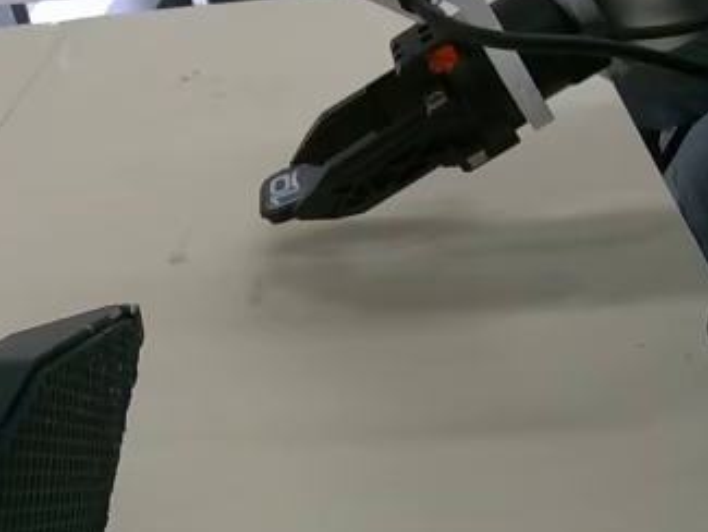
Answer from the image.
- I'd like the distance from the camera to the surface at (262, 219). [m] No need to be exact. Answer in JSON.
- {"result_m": 0.42}
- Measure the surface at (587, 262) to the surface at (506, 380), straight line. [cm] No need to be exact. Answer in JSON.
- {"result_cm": 8}
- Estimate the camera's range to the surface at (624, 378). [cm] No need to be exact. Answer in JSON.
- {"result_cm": 32}
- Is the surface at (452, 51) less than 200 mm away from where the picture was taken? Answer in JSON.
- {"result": false}
